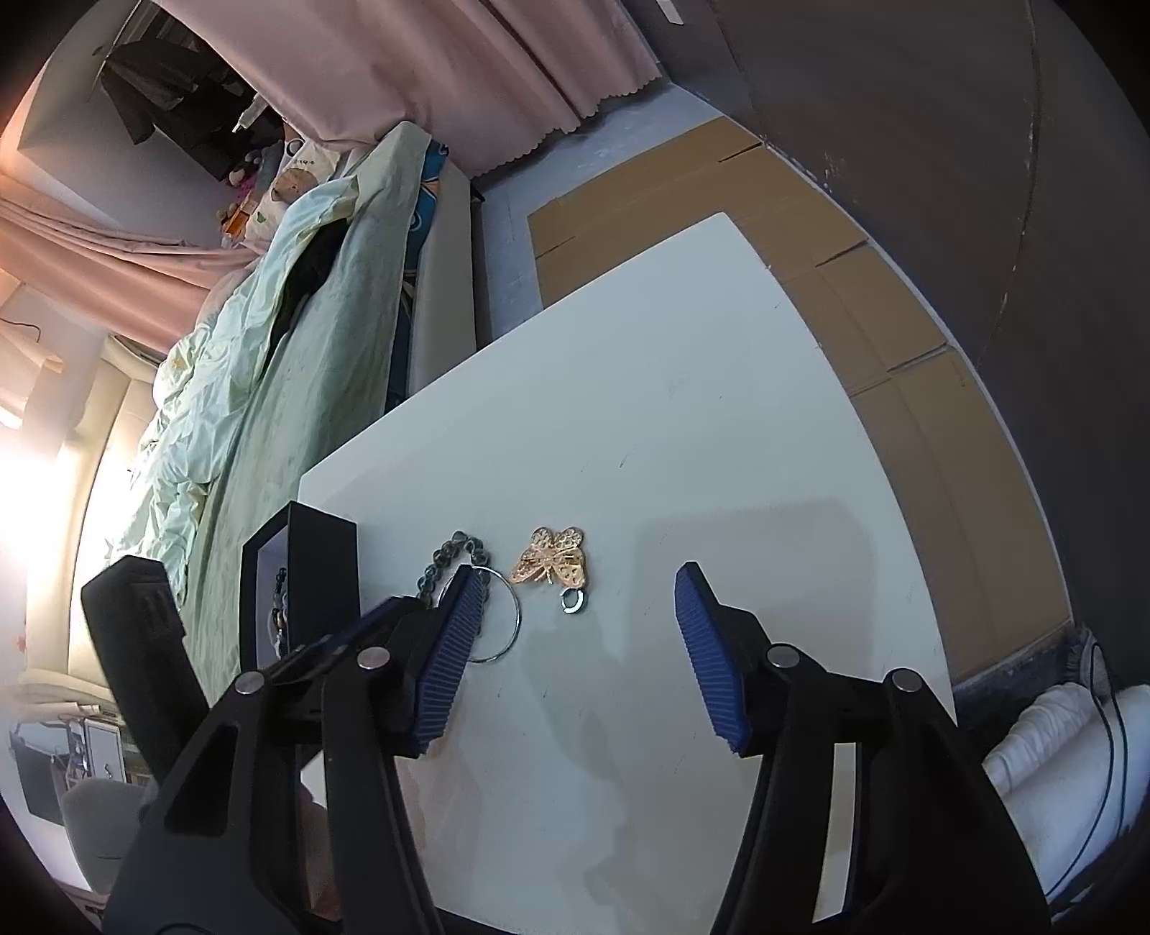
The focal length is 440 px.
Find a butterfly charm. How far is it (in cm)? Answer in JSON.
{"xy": [553, 553], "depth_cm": 20.6}
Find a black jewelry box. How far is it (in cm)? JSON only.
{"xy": [301, 540], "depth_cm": 25.6}
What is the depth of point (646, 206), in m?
0.937
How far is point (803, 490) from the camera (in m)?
0.155
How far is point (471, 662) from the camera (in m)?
0.212
